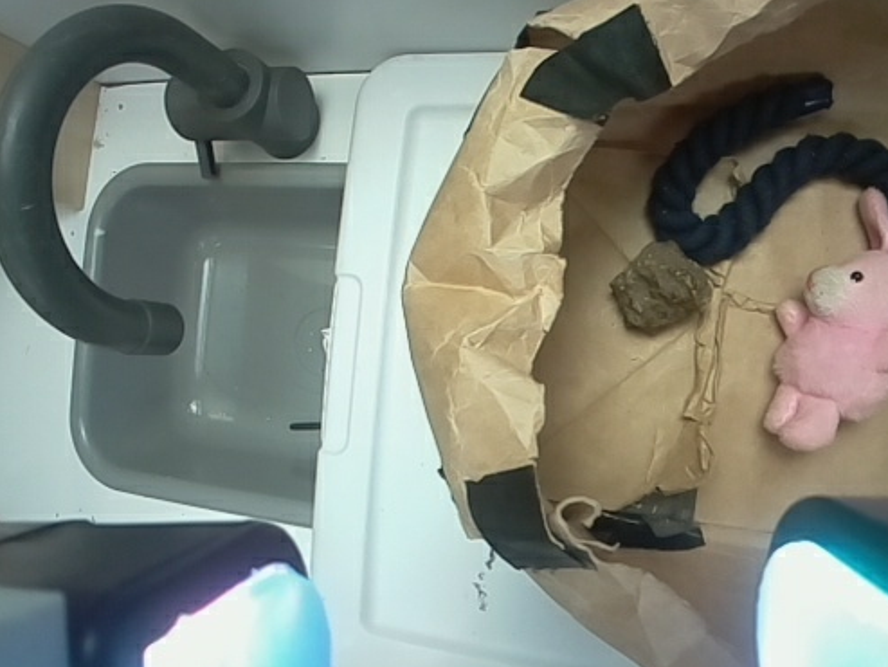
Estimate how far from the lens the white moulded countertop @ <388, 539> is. 10.6 in
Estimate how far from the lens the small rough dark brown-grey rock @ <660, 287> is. 8.8 in
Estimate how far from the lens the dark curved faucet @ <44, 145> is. 7.1 in
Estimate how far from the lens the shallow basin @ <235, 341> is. 14.6 in
